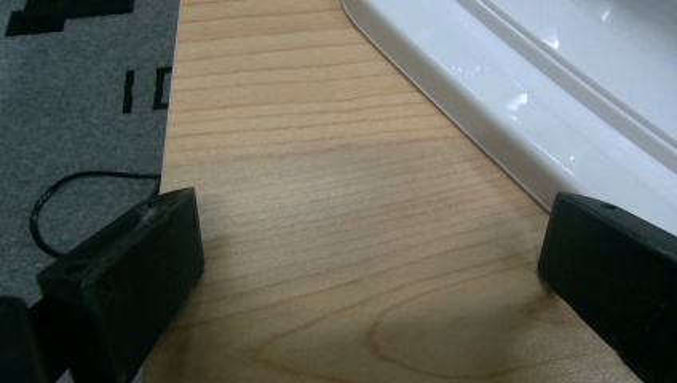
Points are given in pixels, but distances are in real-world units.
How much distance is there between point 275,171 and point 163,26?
1111mm

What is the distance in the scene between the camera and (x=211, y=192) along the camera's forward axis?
109 millimetres

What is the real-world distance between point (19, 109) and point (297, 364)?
3.758 ft

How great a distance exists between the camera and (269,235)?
0.103 m

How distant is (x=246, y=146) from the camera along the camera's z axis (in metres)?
0.115

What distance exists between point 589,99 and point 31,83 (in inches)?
47.98

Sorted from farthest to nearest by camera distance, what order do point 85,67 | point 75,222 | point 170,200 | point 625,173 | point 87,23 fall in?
point 87,23, point 85,67, point 75,222, point 625,173, point 170,200

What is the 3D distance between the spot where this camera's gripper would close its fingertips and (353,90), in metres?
0.046

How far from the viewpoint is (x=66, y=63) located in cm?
93.6

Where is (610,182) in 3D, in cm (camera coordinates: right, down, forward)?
(7.9, -0.3, 9.9)

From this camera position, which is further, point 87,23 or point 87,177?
point 87,23

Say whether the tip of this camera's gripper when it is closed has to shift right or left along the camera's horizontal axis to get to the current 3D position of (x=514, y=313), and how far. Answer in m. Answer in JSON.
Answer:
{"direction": "right", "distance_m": 0.038}

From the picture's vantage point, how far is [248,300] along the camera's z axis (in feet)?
0.313

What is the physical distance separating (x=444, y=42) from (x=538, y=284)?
84 mm

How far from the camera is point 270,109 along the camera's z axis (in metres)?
0.122

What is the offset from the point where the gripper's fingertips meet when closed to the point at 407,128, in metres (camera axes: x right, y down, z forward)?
(0.014, -0.029, 0.005)

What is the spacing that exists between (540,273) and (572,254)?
0.93 inches

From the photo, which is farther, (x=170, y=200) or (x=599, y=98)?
(x=599, y=98)

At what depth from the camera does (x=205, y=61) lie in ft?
0.429

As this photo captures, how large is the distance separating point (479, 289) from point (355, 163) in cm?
5.3

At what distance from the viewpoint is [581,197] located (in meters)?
0.077

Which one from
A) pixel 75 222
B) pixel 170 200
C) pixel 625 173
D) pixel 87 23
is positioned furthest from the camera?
pixel 87 23

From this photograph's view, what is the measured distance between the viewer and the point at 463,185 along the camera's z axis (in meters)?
0.110

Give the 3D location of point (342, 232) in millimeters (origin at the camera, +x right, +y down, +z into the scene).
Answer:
(1, 12, 103)

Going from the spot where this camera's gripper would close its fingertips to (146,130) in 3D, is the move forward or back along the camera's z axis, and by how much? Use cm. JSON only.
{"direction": "forward", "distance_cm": 73.2}

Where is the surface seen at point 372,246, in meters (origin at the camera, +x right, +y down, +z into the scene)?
(0.010, 0.016, 0.102)

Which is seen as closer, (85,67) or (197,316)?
(197,316)
